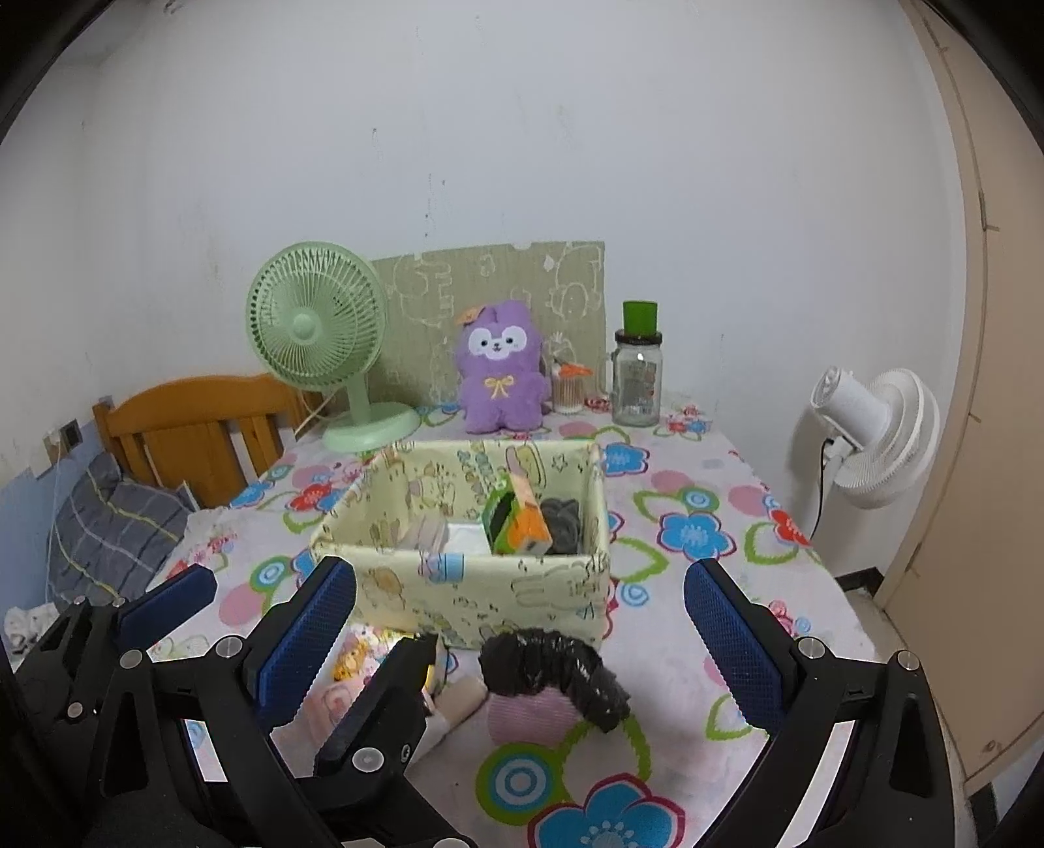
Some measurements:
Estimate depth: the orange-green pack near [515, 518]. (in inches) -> about 11.0 inches
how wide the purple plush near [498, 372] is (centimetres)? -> about 13.3 centimetres
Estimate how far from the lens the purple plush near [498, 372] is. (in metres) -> about 0.587 metres
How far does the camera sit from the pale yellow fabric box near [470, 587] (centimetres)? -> about 22.7 centimetres
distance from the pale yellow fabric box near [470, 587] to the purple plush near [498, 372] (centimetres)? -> about 40.9 centimetres
